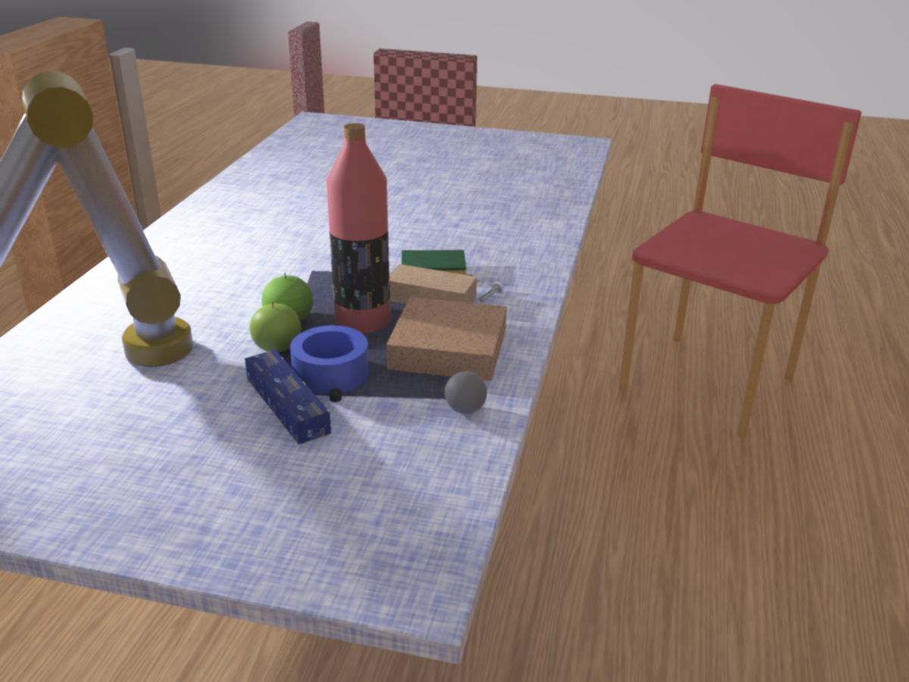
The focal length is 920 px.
Depth estimate for the ball at 466,392, please. (in m)
=> 1.19
What is the Euclidean distance between the box at 430,285 and the ball at 466,392, in m?
=> 0.32
Please identify which of pixel 828,486 and the box at 430,285 is nearest the camera.
=> box at 430,285
Would you say pixel 54,87 is behind pixel 308,345, depth-wise, from the camera's view?
=> no
Find the distance between the cap at 335,395 and the camera. (in m)
=> 1.24
